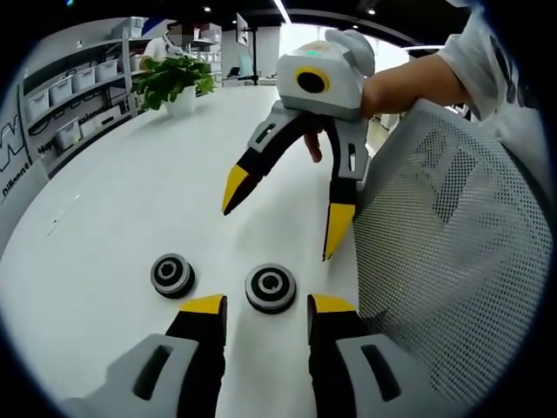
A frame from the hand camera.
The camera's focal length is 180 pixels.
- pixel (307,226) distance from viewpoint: 216 mm
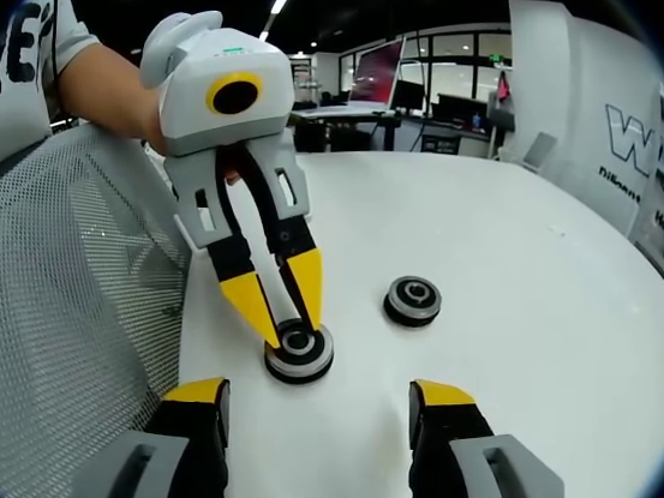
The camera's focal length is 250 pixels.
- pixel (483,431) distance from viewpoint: 57 mm
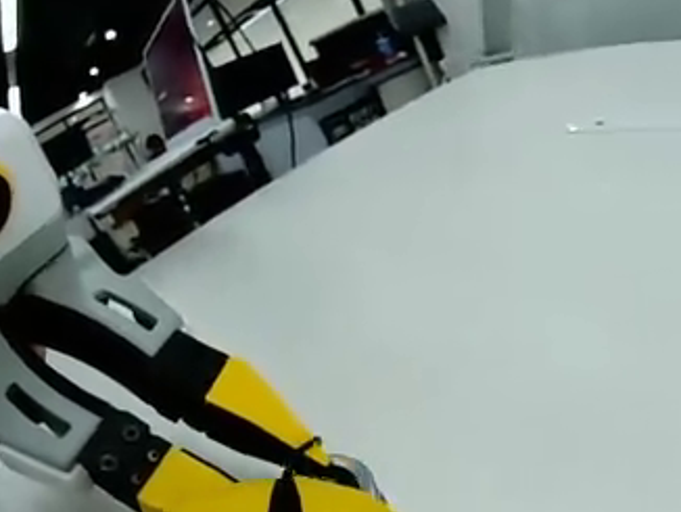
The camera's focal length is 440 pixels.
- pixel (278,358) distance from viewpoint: 250 mm
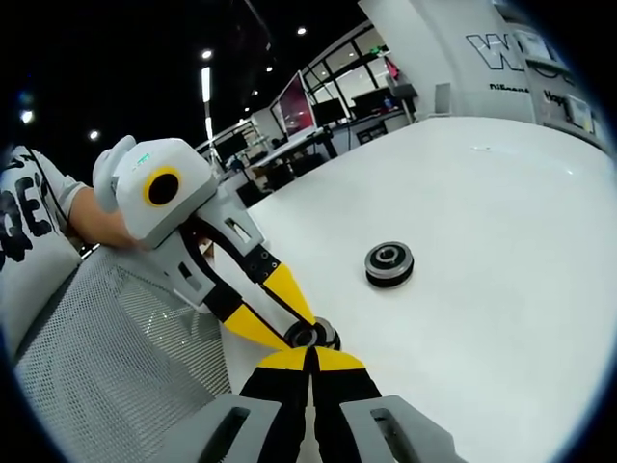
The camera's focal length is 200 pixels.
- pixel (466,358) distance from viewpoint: 84 mm
